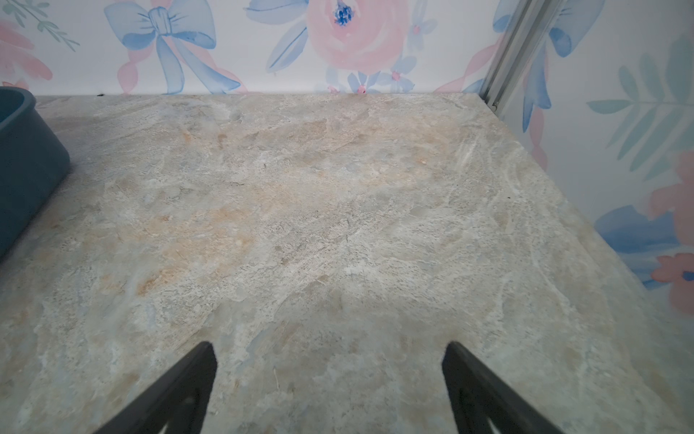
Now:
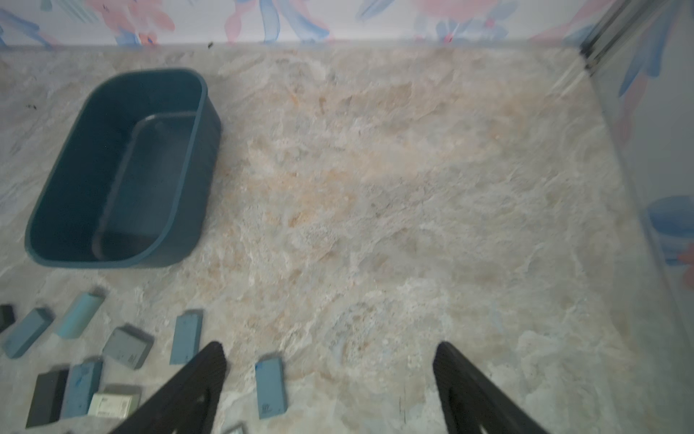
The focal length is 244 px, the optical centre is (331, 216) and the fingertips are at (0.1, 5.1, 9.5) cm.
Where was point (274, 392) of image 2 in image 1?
out of view
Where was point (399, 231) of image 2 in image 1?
[317, 281]
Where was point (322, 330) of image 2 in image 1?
out of view
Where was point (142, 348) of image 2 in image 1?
out of view
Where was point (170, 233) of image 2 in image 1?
out of view
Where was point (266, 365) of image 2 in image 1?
out of view
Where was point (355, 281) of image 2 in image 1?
[239, 379]
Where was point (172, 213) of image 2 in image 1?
out of view
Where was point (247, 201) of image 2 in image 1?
[74, 263]
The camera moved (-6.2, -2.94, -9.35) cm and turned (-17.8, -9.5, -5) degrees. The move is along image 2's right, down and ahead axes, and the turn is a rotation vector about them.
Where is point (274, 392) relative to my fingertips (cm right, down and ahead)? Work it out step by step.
Same point in image 1: out of view, so can't triangulate
Depth by eye ≈ 23.6 cm
Right of the camera ≈ -5.5 cm
Down from the camera ≈ 15.9 cm
From the fingertips = (right, down, depth) - fingertips = (-5.5, 15.9, 23.6) - (0.1, 5.1, 9.5) = (-5.6, 10.8, 14.1) cm
Would the fingertips close on that exact spot? no
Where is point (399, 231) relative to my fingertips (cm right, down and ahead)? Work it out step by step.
Same point in image 1: (317, 281)
Lens distortion: small
Without the rotation = (317, 281) rotated by (17.8, 9.5, 5) degrees = (355, 204)
Shift in x = 355 - 399 = -44 px
Pixels from centre = 355 - 331 = 24 px
Depth = (focal length × move right - pixels from centre × move ahead) / shift = (244 × (-6.2) - 24 × (-9.35)) / (-44) = (-1512.8 - (-224.4)) / (-44) = -1288.4 / (-44) = 29.3 cm
Right of the camera ≈ 8.3 cm
Down from the camera ≈ 1.7 cm
From the fingertips = (right, down, depth) - fingertips = (8.3, 1.7, 29.3) - (0.1, 5.1, 9.5) = (8.2, -3.4, 19.8) cm
Would the fingertips close on that exact spot? no
